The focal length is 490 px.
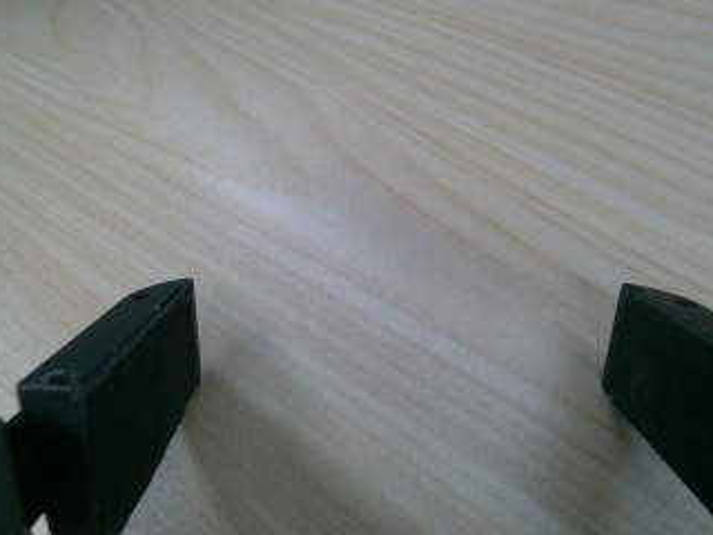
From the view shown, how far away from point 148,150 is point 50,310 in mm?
49

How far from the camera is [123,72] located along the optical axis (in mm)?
146

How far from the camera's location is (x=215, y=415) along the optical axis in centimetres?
9.8

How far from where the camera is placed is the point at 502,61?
14.9 cm

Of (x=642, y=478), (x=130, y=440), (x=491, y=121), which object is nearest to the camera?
(x=130, y=440)

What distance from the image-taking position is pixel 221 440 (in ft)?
0.314

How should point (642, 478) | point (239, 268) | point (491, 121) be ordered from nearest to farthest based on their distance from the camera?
point (642, 478)
point (239, 268)
point (491, 121)

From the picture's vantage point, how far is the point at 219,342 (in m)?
0.105

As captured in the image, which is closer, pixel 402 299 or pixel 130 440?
pixel 130 440

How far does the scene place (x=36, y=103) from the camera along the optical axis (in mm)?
140

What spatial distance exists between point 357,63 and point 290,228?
62mm

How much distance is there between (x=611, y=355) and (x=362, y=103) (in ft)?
0.306

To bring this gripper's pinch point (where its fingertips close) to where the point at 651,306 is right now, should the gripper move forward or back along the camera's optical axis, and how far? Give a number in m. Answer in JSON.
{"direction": "back", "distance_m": 0.036}

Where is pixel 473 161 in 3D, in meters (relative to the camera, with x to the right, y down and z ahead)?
(0.031, -0.028, 0.130)

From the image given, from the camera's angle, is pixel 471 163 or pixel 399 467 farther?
pixel 471 163

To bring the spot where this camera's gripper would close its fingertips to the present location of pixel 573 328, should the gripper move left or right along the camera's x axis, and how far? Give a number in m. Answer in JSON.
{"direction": "right", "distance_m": 0.040}

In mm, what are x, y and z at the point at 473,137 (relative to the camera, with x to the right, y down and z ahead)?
(32, -36, 134)

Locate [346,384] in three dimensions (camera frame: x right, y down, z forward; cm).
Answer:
(-0.2, 2.4, 10.1)

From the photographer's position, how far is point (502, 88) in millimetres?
143

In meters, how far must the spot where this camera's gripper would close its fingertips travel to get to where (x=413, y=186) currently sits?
0.031

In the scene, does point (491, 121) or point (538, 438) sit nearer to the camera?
point (538, 438)

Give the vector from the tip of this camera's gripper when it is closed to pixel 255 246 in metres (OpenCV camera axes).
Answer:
(-0.033, -0.012, 0.005)

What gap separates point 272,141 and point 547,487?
105 mm

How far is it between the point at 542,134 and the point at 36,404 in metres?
0.130

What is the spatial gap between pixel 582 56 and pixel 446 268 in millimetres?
89

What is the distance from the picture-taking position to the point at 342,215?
121mm

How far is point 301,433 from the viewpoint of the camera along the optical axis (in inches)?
3.79
